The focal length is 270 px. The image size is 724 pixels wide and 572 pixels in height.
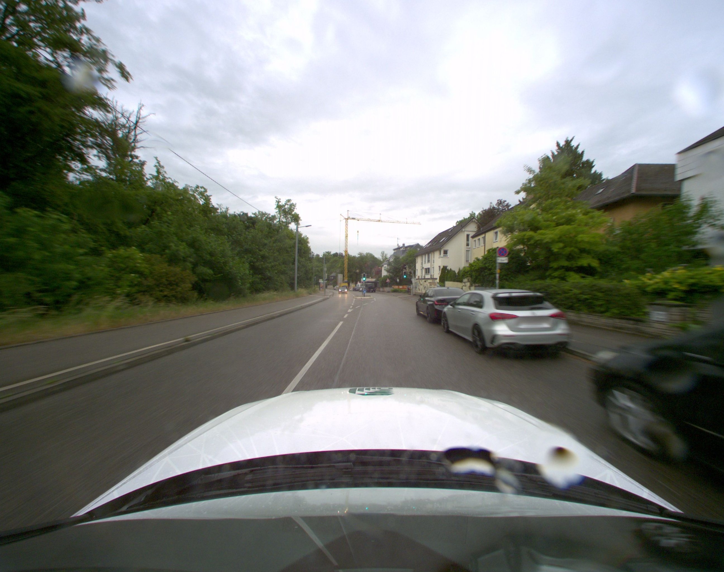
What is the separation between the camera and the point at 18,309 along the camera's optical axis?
7547mm

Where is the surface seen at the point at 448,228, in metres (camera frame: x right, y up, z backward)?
(17.23, 11.67, -57.60)

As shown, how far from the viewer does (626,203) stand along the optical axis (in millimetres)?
20044

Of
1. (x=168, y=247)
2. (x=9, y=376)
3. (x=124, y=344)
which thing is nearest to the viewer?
(x=9, y=376)

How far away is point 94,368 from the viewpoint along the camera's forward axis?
4726 millimetres

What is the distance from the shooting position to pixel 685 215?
9540mm

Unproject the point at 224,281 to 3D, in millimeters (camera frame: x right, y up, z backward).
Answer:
(-9438, 163, -17886)

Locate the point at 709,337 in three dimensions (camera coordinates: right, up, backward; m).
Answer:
(2.49, -0.38, -1.97)

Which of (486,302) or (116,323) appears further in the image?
(116,323)

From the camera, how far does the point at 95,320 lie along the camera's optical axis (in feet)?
26.3

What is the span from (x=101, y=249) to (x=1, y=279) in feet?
18.0

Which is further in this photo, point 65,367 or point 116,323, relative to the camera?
point 116,323

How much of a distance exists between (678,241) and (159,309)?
61.9 ft

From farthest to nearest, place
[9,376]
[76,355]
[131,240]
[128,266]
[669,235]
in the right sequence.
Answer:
[131,240], [128,266], [669,235], [76,355], [9,376]

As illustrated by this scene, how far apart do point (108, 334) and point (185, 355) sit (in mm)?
3544

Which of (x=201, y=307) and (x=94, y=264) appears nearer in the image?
(x=94, y=264)

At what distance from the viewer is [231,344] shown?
715 centimetres

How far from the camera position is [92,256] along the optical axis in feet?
33.7

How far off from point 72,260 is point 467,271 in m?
20.7

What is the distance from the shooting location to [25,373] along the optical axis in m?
4.40

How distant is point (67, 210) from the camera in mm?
13926

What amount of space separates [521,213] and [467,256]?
35.2 m

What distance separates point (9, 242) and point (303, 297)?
2256cm
